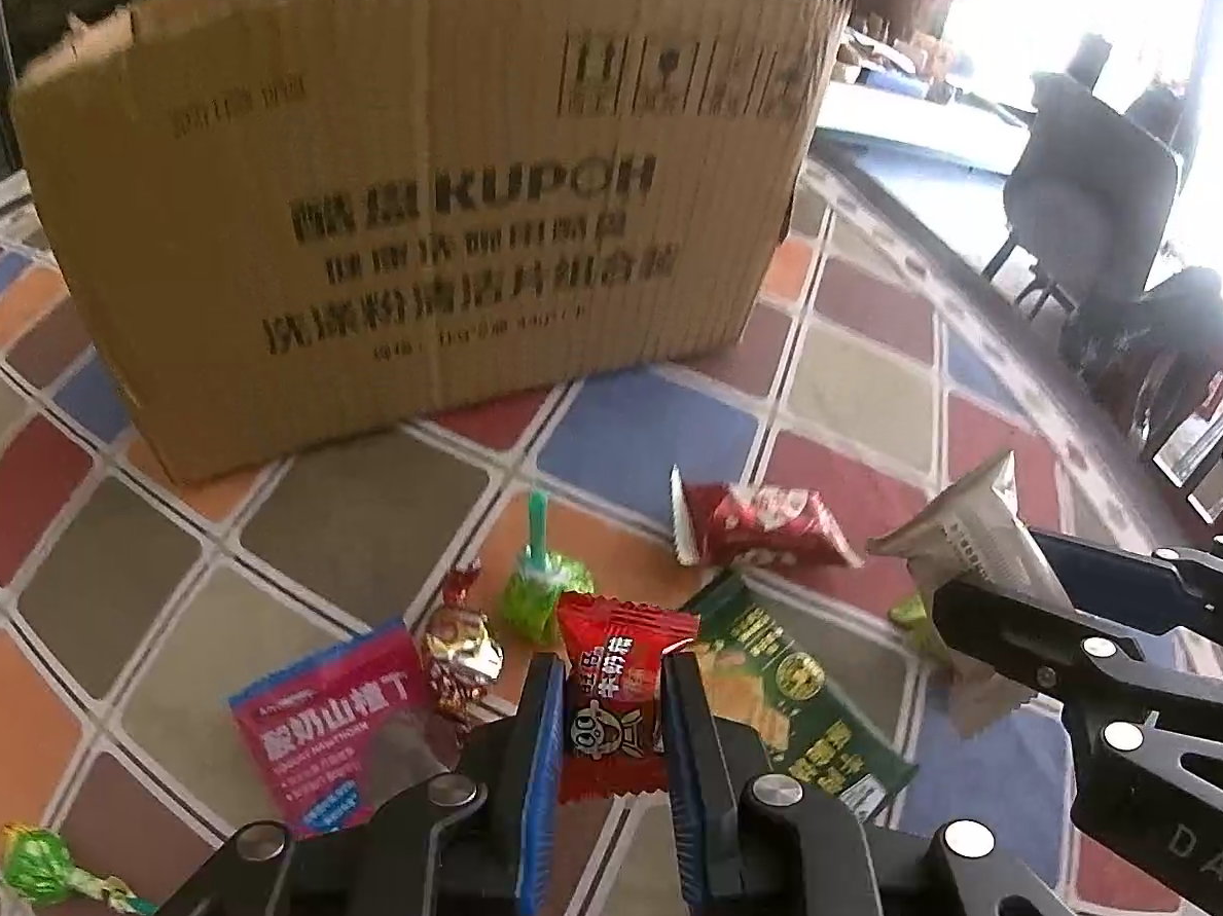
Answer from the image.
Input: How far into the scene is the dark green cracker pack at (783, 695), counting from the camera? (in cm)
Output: 16.7 cm
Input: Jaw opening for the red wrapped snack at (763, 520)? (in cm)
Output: 2.5 cm
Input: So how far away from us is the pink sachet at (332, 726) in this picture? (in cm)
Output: 14.2 cm
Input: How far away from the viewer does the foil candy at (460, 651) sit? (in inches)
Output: 6.1 in
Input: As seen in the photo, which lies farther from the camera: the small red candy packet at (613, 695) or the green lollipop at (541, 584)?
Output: the green lollipop
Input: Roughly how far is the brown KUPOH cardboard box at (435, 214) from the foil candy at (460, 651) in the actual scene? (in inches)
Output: 4.5 in
